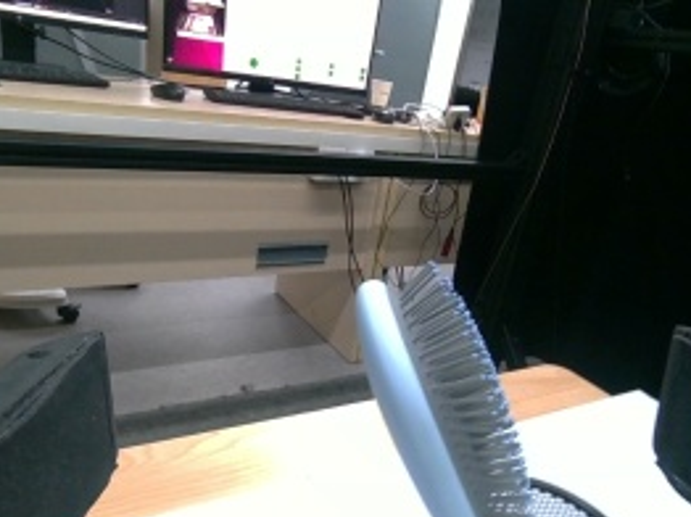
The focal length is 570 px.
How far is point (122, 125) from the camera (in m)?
1.192
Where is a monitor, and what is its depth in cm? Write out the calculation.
Pixel: (265, 43)
Edges: (164, 47), (373, 47)
Size in pixels = 373 - 164 = 209 px
Real size ≈ 60.5 cm
Depth = focal length · real size / size in pixels = 570 · 60.5 / 209 = 165.0 cm
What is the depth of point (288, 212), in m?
1.498
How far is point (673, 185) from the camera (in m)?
1.316
